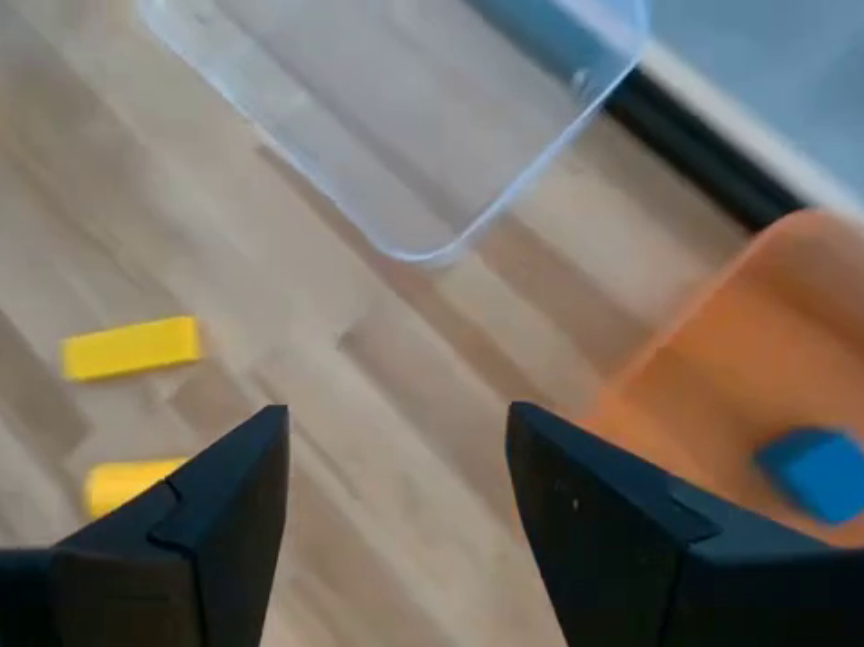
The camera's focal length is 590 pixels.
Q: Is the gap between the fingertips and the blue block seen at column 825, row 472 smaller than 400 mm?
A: Yes.
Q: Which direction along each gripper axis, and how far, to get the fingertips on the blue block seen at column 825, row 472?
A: 189 mm right / 87 mm down / 112 mm forward.
